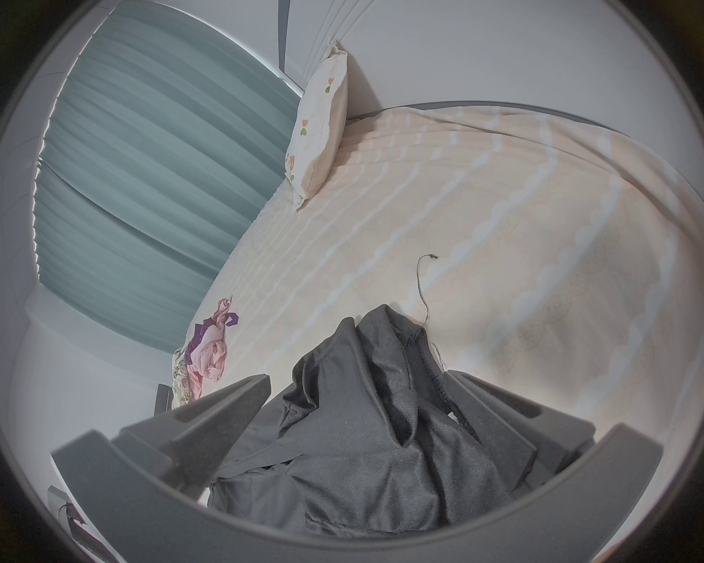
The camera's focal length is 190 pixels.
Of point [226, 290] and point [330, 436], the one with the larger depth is point [226, 290].
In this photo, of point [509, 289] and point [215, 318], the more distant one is point [215, 318].
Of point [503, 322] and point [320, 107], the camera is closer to point [503, 322].
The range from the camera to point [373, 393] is 0.130 m.
